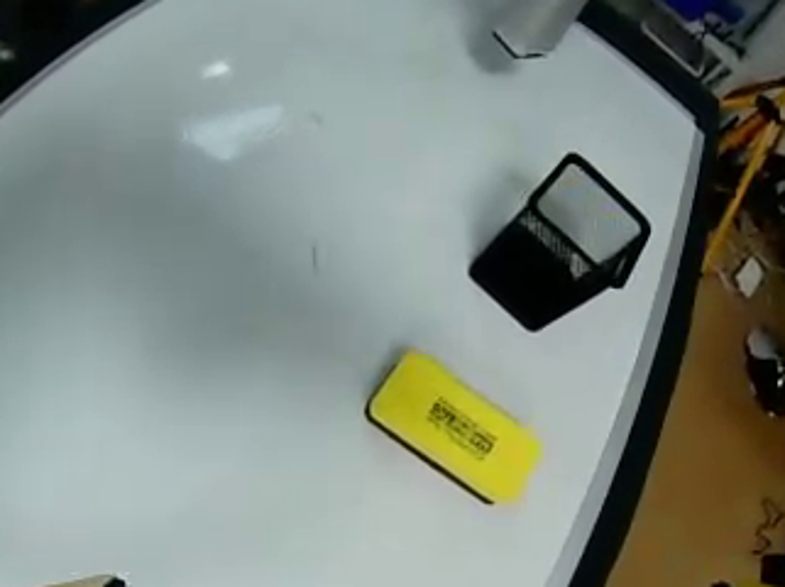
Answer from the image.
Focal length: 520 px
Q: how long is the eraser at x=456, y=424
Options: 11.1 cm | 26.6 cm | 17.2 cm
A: 11.1 cm
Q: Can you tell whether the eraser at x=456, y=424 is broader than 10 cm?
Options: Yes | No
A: No
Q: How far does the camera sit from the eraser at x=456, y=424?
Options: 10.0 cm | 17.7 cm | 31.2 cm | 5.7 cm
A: 31.2 cm
